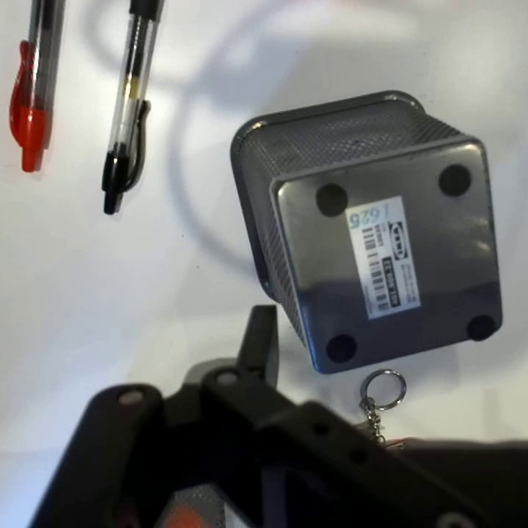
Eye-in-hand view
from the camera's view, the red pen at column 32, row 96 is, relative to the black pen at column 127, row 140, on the left.
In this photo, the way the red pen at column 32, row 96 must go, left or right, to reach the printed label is right.
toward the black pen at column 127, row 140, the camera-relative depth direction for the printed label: farther
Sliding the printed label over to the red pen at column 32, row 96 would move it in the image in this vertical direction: up.
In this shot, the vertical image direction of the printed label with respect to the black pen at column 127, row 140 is down.
